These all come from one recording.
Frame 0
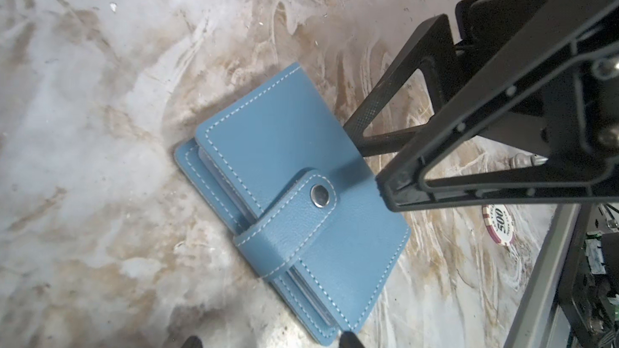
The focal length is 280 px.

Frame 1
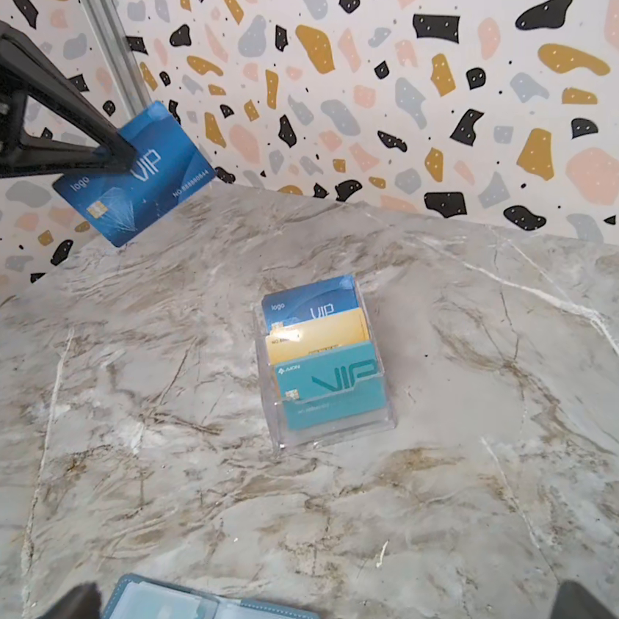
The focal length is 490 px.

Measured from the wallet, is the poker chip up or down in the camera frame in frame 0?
Down
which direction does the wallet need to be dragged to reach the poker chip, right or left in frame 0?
Right
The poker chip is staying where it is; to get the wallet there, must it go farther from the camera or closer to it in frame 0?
Farther
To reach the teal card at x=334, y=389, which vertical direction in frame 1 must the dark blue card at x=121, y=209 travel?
Down
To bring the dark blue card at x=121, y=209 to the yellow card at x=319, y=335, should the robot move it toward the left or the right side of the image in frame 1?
Right
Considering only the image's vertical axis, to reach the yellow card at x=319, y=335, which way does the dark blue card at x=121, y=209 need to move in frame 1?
Down
